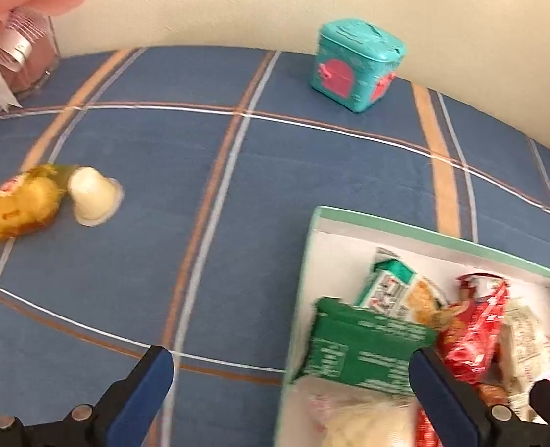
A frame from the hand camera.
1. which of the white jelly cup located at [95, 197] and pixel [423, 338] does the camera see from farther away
the white jelly cup located at [95, 197]
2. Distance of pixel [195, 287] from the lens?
203 mm
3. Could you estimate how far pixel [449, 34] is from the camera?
315 mm
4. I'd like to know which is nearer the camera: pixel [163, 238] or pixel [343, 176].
pixel [163, 238]
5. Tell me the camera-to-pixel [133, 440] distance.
63 mm
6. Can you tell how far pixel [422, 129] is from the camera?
310 mm
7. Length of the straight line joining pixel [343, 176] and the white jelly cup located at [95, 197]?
208 mm
